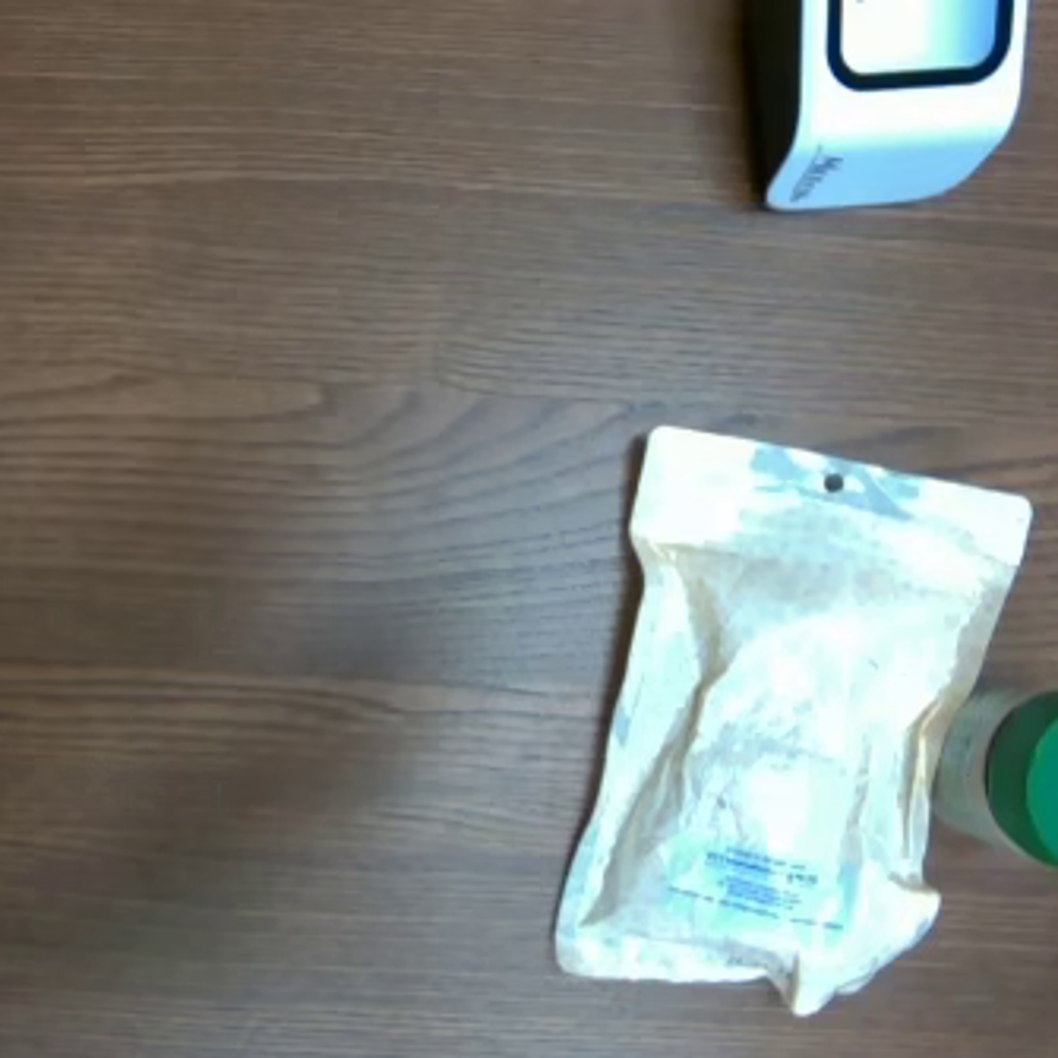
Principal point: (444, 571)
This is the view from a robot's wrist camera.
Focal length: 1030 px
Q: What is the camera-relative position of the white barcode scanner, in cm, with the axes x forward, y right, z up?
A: 38.4, 16.7, 18.7
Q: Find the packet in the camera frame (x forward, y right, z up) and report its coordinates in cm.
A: 41.9, 15.8, 0.2
